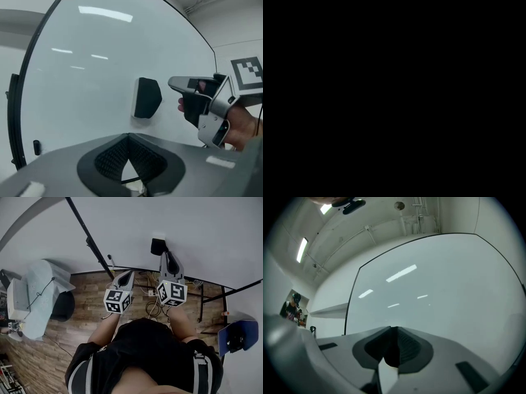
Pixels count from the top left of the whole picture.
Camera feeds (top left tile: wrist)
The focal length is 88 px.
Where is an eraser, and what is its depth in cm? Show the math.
Location: (147, 98)
Opposite edges: (145, 118), (150, 78)
Apparent size = sqrt((150 - 145)**2 + (118 - 78)**2) = 40 px
True size ~ 11.7 cm
Distance from the camera = focal length * true size / apparent size = 88 * 11.7 / 40 = 25.7 cm
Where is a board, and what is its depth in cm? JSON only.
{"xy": [83, 58], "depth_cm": 20.1}
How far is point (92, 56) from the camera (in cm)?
21.0
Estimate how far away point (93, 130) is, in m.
0.207
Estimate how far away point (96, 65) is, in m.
0.214
